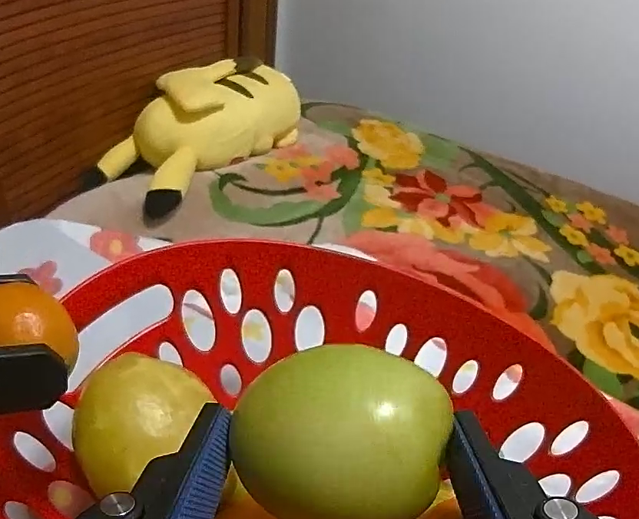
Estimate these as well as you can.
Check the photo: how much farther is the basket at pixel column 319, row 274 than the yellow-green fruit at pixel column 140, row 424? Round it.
0.09 metres.
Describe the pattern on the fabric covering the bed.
It has a floral print of yellow, red and coral blooms with green leaves on a tan background.
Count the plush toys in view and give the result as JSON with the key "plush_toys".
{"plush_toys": 1}
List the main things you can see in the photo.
fruit, red basket, plush toy, floral bedding, gripper
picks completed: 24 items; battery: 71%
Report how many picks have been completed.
24 items
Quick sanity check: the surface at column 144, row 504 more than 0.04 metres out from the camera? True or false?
True.
